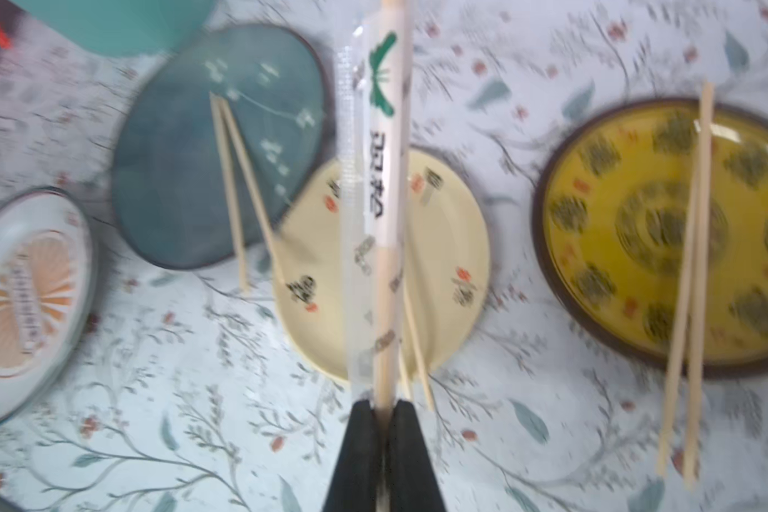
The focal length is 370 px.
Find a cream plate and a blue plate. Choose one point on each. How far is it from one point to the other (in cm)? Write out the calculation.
Cream plate: at (15, 292), depth ≈ 35.1 cm
Blue plate: at (252, 63), depth ≈ 34.3 cm
Offset in the image plane ≈ 30.2 cm
Depth offset = 35.1 - 34.3 = 0.8 cm
Straight-line distance = sqrt(offset in the image plane^2 + depth offset^2) = sqrt(30.2^2 + 0.8^2) = 30.2 cm
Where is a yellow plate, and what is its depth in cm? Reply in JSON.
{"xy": [611, 193], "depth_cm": 23.1}
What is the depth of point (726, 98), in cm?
23.6
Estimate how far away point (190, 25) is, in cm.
38.7
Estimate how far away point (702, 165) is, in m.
0.204
